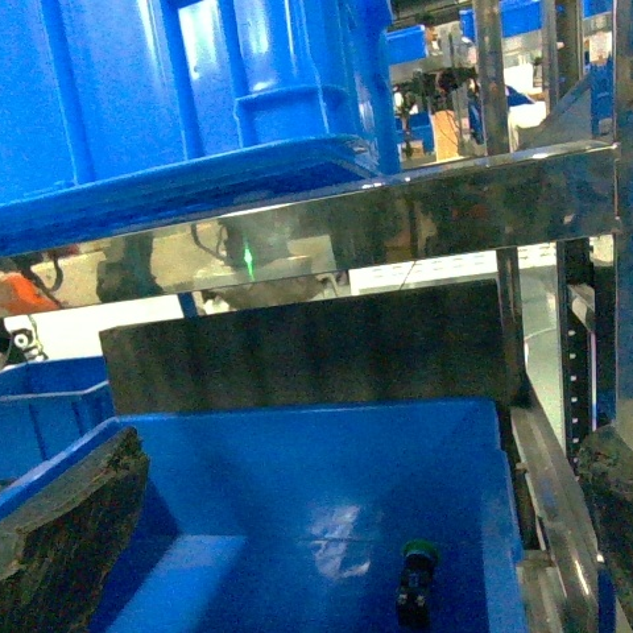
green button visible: Yes.
